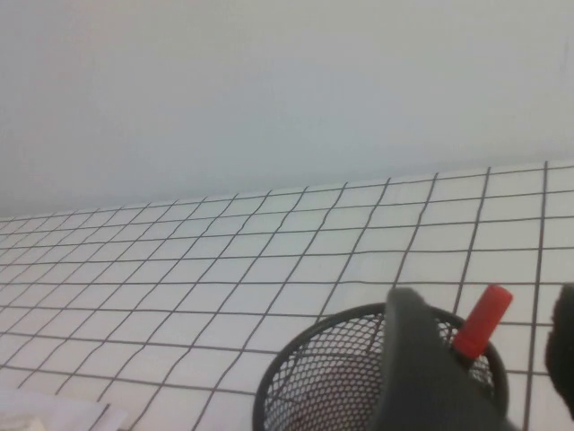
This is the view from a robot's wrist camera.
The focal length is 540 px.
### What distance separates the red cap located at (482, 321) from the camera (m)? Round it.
0.20

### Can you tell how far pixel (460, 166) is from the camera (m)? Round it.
0.55

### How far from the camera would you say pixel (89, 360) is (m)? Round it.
0.47

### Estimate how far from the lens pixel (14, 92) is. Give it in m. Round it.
0.76

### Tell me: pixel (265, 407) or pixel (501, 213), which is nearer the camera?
pixel (265, 407)

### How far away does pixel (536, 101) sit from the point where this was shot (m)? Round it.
0.49

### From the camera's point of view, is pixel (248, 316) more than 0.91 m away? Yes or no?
no

